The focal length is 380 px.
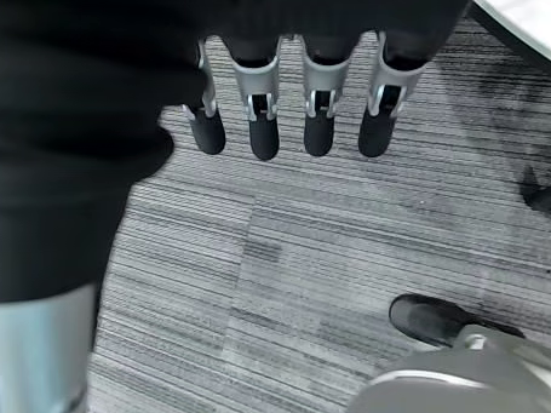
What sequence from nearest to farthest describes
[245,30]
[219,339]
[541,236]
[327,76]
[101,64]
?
[101,64] → [245,30] → [327,76] → [541,236] → [219,339]

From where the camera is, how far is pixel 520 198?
516mm

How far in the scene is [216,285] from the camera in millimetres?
637

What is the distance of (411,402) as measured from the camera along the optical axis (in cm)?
21.9

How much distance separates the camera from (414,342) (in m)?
0.538

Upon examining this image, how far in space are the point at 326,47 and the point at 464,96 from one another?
511 mm

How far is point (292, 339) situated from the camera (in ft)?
1.933

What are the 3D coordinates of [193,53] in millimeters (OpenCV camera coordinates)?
(-13, -24, 60)

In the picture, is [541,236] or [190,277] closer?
[541,236]

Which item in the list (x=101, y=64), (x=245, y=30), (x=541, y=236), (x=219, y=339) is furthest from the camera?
(x=219, y=339)

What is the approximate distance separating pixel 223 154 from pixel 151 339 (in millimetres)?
348

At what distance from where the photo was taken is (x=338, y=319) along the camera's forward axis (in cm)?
57.0

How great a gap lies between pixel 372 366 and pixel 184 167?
0.443 metres

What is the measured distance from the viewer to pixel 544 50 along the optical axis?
0.238 m

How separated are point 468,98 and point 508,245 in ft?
0.686

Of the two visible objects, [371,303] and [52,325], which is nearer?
[52,325]

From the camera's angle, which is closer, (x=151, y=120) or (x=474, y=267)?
(x=151, y=120)

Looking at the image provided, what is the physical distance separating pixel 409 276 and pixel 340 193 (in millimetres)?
157

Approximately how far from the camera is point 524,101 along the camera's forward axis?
0.524 m

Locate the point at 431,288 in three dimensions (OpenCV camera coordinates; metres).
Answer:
(0.219, 0.116, 0.536)

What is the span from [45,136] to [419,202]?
0.557 metres

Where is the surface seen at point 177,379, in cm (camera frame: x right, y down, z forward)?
(-16.7, 29.5, 64.2)

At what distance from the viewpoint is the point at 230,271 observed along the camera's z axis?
631 mm
